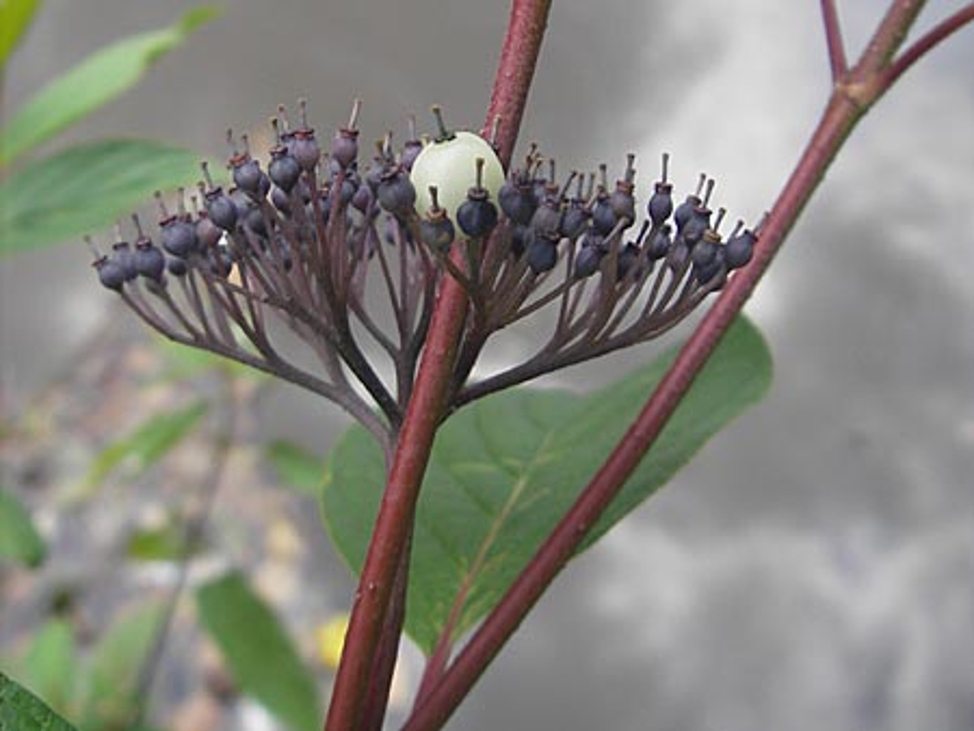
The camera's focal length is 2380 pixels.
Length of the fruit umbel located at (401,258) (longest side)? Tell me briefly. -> 51 mm.
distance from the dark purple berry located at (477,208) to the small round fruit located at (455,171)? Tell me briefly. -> Close to 4 mm.
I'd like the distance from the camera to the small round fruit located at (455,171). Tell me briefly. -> Somewhere near 173 mm.
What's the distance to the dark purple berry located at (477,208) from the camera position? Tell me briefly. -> Around 171 mm.
